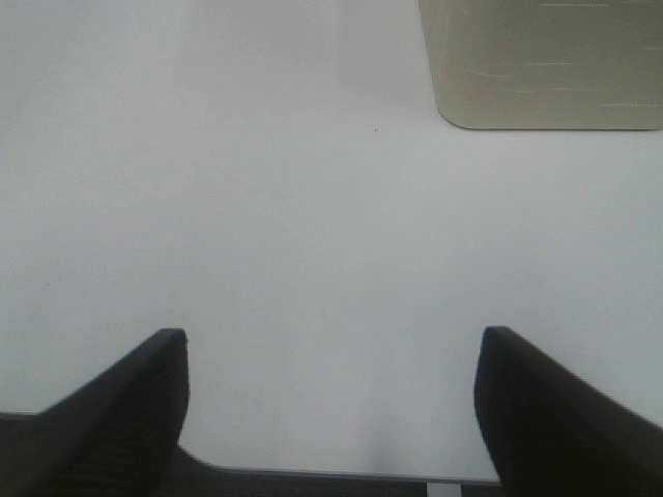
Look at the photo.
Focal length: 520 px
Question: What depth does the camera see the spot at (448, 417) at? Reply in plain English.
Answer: The spot at (448, 417) sits 12.3 in from the camera.

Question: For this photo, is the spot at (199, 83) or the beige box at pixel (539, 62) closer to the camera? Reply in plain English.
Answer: Of the spot at (199, 83) and the beige box at pixel (539, 62), nearest the camera position is the beige box at pixel (539, 62).

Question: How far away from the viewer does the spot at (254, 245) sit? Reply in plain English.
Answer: The z-distance from the camera to the spot at (254, 245) is 15.0 in.

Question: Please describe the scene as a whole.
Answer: The view shows a broad, pale and mostly bare surface. A greyish-beige object with rounded corners is partly visible at the upper right. Two dark gripper fingers enter from the lower left and lower right corners.

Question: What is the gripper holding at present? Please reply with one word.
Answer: Nothing

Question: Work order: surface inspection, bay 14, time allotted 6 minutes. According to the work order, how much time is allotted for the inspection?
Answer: 6 minutes

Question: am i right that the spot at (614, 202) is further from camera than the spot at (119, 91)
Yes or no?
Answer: no

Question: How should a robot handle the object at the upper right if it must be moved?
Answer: It should first nudge the object gently to learn whether it is loose, and then move it slowly without scraping the surface beneath it.

